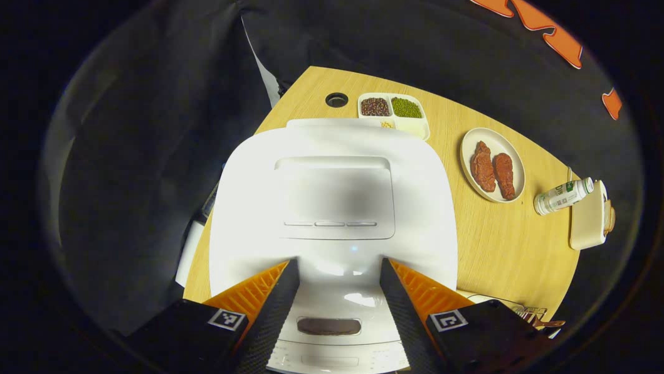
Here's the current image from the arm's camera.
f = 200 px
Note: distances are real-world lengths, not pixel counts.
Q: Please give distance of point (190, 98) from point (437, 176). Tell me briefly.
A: Best guess: 71.5 cm.
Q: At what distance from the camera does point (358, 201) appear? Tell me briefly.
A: About 17.2 cm from the camera.
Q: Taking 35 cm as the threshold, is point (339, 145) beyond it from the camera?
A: no
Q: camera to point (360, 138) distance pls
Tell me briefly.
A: Depth: 19.2 cm.
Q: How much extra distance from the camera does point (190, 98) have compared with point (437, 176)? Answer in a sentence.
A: My estimate is 29.5 cm.
